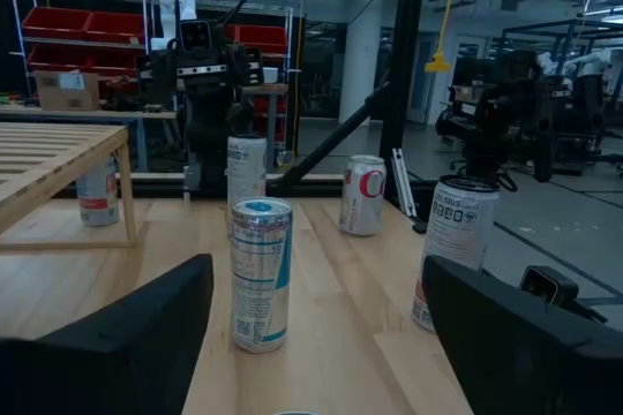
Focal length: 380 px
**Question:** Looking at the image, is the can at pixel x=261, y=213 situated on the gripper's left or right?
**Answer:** Left

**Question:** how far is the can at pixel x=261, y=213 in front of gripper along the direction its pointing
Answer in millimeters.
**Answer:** ~194 millimeters

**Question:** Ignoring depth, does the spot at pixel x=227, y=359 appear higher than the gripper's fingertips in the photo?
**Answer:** No

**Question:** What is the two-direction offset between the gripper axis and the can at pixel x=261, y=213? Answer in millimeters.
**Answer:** Left: 37 millimeters; down: 53 millimeters

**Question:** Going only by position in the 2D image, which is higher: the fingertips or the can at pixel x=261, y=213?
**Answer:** The can at pixel x=261, y=213

